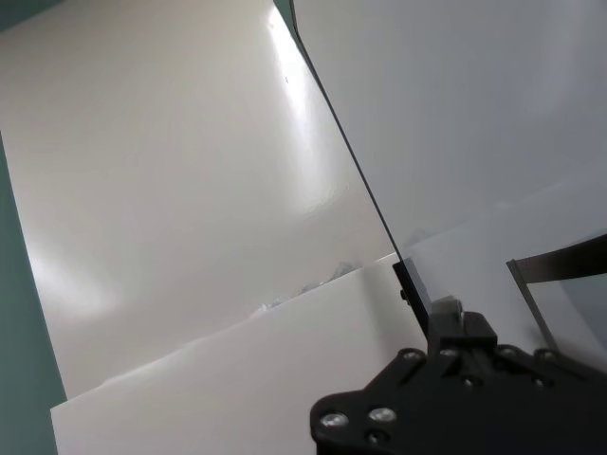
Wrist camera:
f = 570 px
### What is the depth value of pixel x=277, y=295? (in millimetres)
Roughly 1158 millimetres

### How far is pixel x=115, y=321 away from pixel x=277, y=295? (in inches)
Roughly 14.1 inches

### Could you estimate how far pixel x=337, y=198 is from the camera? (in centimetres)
Roughly 120.7 centimetres

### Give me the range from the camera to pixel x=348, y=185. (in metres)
Roughly 1.211 metres

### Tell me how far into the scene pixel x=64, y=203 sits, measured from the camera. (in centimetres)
Roughly 135.8 centimetres

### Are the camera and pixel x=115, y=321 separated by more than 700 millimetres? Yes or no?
Yes

